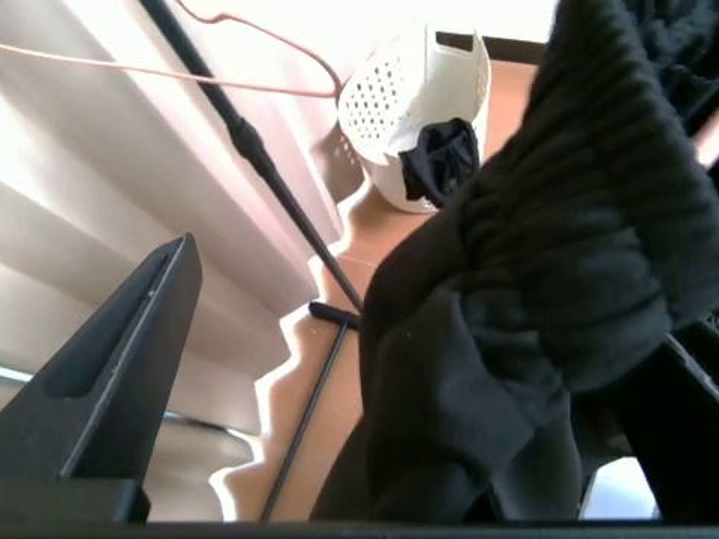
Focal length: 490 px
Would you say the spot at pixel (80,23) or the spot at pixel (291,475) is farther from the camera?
The spot at pixel (291,475).
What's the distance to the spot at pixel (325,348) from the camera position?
4.5 feet.
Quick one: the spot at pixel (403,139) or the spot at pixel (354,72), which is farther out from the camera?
The spot at pixel (403,139).
